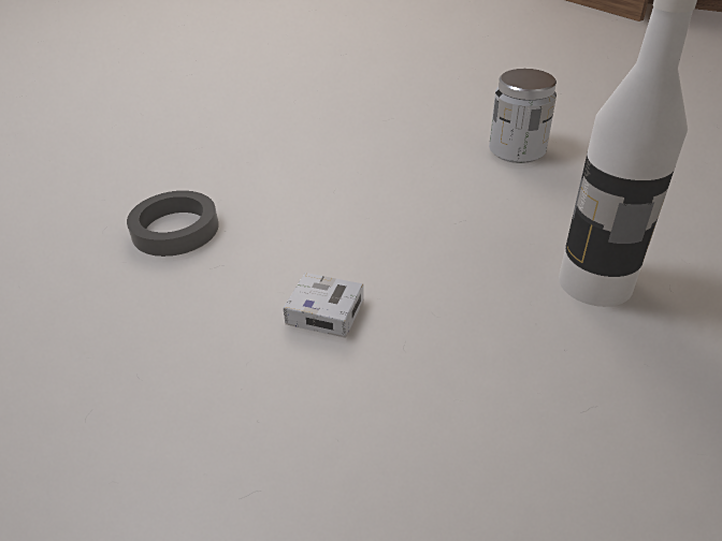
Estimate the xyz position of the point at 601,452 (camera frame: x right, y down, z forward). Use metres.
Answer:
(0.195, 0.148, 0.505)

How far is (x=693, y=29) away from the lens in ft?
4.100

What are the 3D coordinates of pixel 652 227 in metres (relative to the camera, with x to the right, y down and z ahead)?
(0.274, -0.041, 0.584)

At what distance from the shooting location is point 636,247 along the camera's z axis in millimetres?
590

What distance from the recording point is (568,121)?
0.955 metres

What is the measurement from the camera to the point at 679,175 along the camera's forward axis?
82.7 centimetres

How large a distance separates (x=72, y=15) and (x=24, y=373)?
3.796ft

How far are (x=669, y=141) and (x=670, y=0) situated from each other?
0.110 m

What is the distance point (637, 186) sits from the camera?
54.5 centimetres

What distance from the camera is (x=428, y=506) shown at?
0.472m

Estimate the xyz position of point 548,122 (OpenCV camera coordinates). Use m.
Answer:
(0.251, -0.198, 0.832)

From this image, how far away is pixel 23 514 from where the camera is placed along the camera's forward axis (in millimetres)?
475

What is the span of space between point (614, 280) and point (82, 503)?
51.5cm

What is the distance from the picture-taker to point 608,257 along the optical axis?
59.7 centimetres

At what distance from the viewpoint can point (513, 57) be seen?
45.81 inches

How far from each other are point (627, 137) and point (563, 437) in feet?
0.843

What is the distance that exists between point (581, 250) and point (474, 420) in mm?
207
